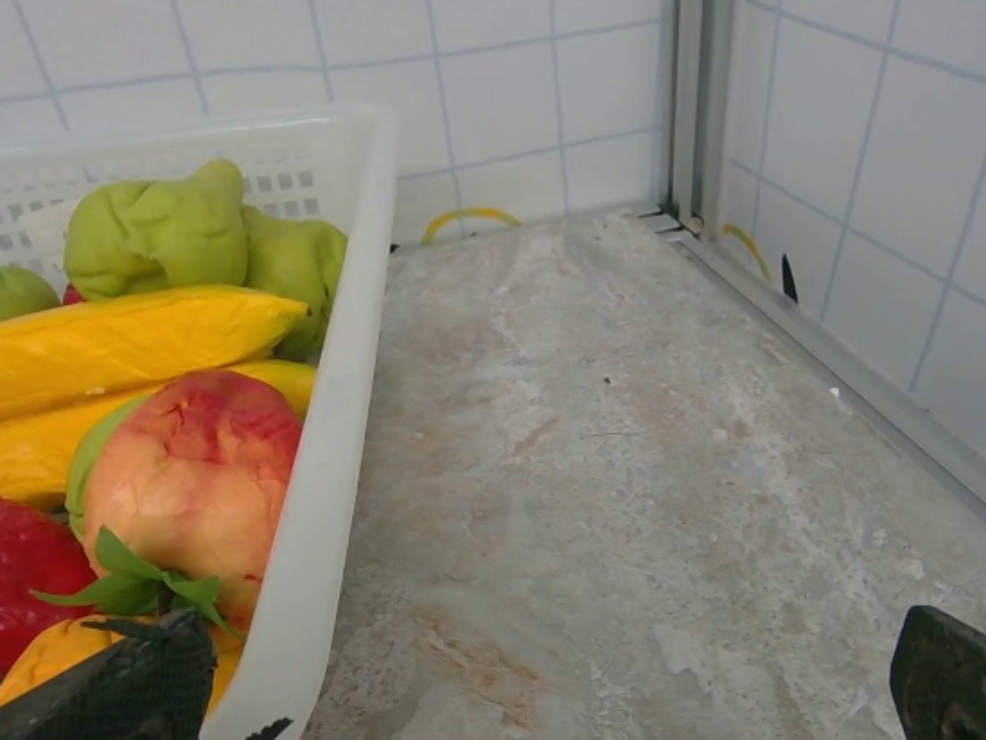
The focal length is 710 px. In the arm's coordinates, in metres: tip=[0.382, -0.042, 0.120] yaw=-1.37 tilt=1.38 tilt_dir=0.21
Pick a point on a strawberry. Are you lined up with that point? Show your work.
Strawberry: pixel (13, 552)
Where the gripper would land, going straight down: below the image
Error right in the image ≈ -0.166 m
Error up in the image ≈ 0.081 m
Image right, in the arm's axes = (cos(yaw), sin(yaw)) = (cos(-1.37), sin(-1.37)) = (0.199, -0.980)
Image up, in the arm's axes = (-sin(yaw), cos(yaw)) = (0.980, 0.199)
Move = error right × image right + error up × image up = -0.166 × (0.199, -0.980) + 0.081 × (0.980, 0.199) = (0.046, 0.179) m
Target = tip + move = (0.382, -0.042) + (0.046, 0.179) = (0.428, 0.137) m
Distance to move = √(0.046² + 0.179²) = 0.185 m
Lined up (within 0.02 m)? 0.185 ≥ 0.02, so no
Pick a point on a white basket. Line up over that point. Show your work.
White basket: pixel (311, 162)
Where the gripper would land, going straight down: below the image
Error right in the image ≈ -0.120 m
Error up in the image ≈ 0.293 m
Image right, in the arm's axes = (cos(yaw), sin(yaw)) = (cos(-1.37), sin(-1.37)) = (0.199, -0.980)
Image up, in the arm's axes = (-sin(yaw), cos(yaw)) = (0.980, 0.199)
Move = error right × image right + error up × image up = -0.120 × (0.199, -0.980) + 0.293 × (0.980, 0.199) = (0.263, 0.176) m
Target = tip + move = (0.382, -0.042) + (0.263, 0.176) = (0.645, 0.134) m
Distance to move = √(0.263² + 0.176²) = 0.316 m
Already lined up (within 0.02 m)? 0.316 ≥ 0.02, so no
